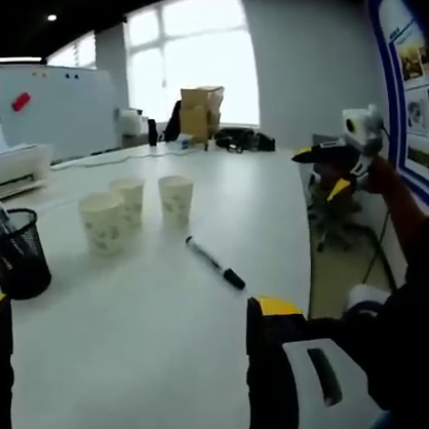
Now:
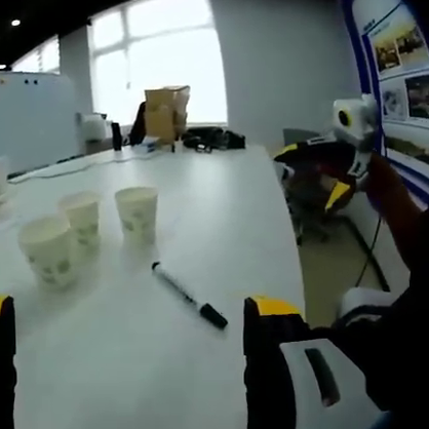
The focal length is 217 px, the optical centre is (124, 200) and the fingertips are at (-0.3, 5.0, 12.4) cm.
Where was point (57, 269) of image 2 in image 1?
[111, 235]
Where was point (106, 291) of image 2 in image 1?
[147, 258]
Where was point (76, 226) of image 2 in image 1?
[124, 204]
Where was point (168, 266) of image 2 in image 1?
[200, 240]
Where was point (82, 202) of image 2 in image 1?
[127, 185]
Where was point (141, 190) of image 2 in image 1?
[179, 178]
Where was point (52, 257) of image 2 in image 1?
[108, 223]
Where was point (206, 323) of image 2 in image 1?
[229, 285]
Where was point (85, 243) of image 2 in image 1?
[129, 220]
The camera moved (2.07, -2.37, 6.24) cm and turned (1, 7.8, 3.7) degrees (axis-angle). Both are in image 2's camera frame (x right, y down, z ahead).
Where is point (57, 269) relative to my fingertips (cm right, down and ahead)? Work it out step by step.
Same point in image 1: (111, 235)
Lens distortion: too large to triangulate
Depth by eye: about 24.9 cm
Right of the camera: about -8.2 cm
Down from the camera: about 8.6 cm
From the fingertips = (right, down, depth) - fingertips = (-8.2, 8.6, 24.9) - (-0.3, 5.0, 12.4) = (-7.9, 3.6, 12.5) cm
Would the fingertips close on that exact spot? no
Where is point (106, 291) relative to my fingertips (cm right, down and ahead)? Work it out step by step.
Same point in image 1: (147, 258)
Lens distortion: too large to triangulate
Depth by eye: about 25.8 cm
Right of the camera: about -2.3 cm
Down from the camera: about 11.7 cm
From the fingertips = (right, down, depth) - fingertips = (-2.3, 11.7, 25.8) - (-0.3, 5.0, 12.4) = (-2.0, 6.7, 13.4) cm
Would the fingertips close on that exact spot? no
